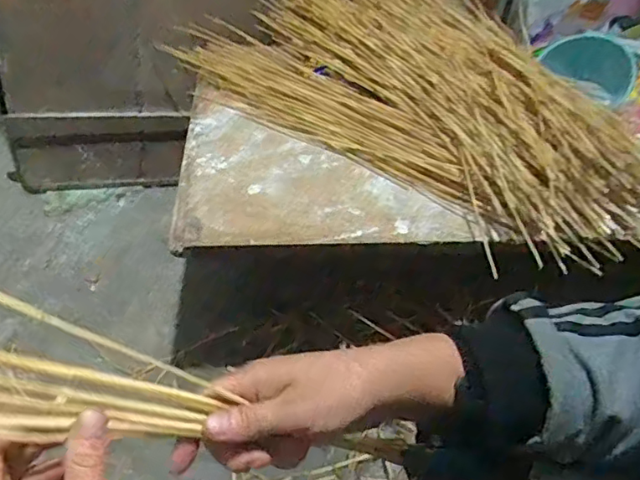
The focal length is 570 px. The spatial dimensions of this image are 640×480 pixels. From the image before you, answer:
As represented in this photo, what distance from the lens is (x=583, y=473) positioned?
40.2 cm

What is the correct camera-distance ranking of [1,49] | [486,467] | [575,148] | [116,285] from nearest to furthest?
[486,467], [575,148], [116,285], [1,49]

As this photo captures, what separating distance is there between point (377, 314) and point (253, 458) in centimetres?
62.1

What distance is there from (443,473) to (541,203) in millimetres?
482

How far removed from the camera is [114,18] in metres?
1.167

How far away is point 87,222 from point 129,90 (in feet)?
1.036

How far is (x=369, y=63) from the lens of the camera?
1.014 meters

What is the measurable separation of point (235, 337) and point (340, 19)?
61.7 cm

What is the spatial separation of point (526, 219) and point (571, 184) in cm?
7.4

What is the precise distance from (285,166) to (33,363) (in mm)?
669

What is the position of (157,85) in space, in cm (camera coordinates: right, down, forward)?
(-36.0, -34.4, 126.0)

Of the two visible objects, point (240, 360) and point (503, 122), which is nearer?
point (503, 122)

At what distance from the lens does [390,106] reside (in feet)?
3.149

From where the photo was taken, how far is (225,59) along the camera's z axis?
1.110 meters

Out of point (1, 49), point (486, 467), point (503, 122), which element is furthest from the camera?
point (1, 49)

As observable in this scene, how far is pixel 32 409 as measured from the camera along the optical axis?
28.9 centimetres

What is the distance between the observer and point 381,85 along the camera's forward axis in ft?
3.225

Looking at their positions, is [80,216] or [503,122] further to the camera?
[80,216]

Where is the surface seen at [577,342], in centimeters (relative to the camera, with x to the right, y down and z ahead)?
(16.6, 6.6, 37.9)

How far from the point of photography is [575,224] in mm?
762

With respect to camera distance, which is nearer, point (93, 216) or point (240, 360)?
point (240, 360)

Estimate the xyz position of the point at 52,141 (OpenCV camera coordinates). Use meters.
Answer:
(-0.612, -0.226, 1.289)

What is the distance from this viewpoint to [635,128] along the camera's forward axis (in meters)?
1.025
